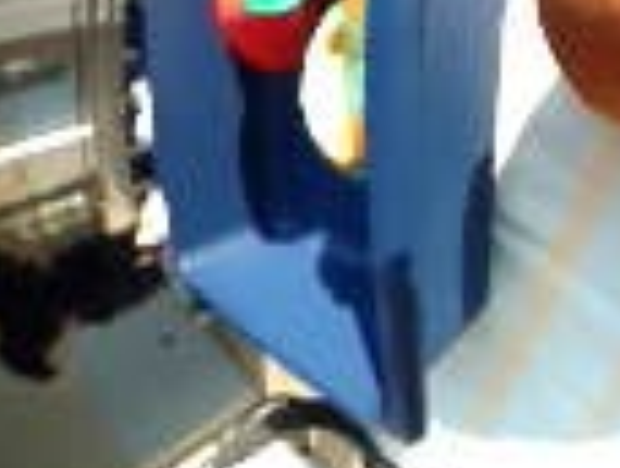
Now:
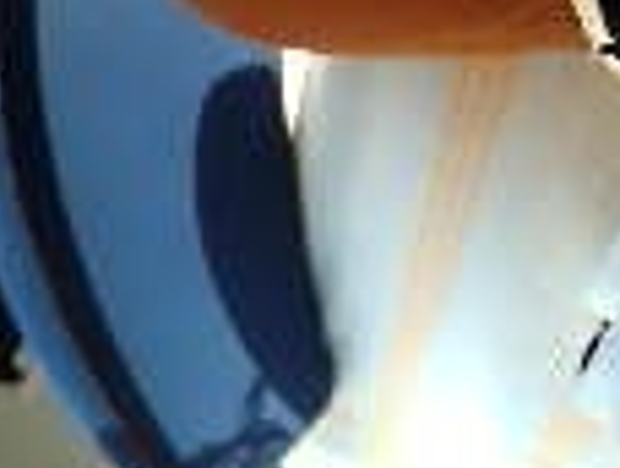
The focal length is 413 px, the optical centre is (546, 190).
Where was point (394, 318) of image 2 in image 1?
[563, 225]
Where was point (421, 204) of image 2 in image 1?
[601, 137]
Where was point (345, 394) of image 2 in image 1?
[494, 308]
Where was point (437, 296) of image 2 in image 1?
[603, 201]
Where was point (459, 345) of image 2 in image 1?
[613, 237]
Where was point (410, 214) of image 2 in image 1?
[591, 145]
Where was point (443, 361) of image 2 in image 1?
[597, 254]
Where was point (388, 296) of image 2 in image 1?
[562, 208]
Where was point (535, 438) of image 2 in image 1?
out of view
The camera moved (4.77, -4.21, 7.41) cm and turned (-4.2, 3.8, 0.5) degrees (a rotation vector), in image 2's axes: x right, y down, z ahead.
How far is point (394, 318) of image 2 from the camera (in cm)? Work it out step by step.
In image 1: (563, 225)
Lens distortion: too large to triangulate
Depth by eye ≈ 13.5 cm
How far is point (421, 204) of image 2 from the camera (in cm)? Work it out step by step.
In image 1: (601, 137)
Lens distortion: small
Corrected for the turn = (601, 137) rotated by (4.2, -3.8, -0.5) degrees = (573, 106)
Disparity in x = 573 - 421 = 152 px
Pixels from centre = 573 - 546 = 27 px
Depth = (focal length × move right - pixels from centre × move ahead) / disparity = (413 × 4.77 - 27 × 7.41) / 152 = (1970.01 - 200.07) / 152 = 1769.94 / 152 = 11.6 cm
